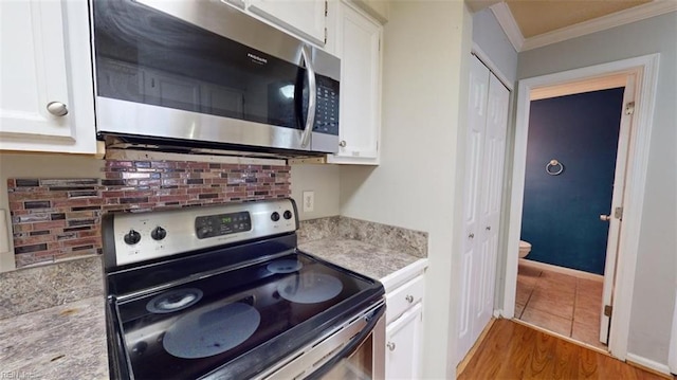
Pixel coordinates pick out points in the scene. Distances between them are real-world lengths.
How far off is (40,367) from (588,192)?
4.40m

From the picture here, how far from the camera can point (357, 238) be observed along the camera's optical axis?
152cm

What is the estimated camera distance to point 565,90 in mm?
2473

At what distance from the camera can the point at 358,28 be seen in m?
1.20

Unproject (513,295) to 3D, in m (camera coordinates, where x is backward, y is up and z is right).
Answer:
(-2.27, -0.91, 1.51)

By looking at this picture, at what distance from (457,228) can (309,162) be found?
738 mm

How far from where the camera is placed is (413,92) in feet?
4.07

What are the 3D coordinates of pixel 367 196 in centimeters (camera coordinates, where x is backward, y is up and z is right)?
(-147, -4, 16)

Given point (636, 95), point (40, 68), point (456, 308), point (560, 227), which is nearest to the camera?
point (40, 68)

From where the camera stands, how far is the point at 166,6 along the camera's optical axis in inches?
25.9

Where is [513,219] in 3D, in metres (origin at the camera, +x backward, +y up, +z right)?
(-2.19, -0.25, 1.46)

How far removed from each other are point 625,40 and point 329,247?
7.74ft

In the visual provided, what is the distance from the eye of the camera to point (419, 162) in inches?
49.1

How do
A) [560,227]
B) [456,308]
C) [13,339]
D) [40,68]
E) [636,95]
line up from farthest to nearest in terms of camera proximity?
1. [560,227]
2. [636,95]
3. [456,308]
4. [13,339]
5. [40,68]

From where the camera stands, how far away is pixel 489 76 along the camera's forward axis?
1.69 metres

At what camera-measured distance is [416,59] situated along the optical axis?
122 centimetres

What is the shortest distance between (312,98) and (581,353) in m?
2.50

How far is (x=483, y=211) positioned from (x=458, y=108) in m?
1.01

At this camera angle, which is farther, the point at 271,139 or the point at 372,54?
the point at 372,54

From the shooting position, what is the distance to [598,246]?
10.1 ft

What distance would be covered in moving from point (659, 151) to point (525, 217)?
212cm

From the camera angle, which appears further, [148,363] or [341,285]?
[341,285]

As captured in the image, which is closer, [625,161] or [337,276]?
[337,276]
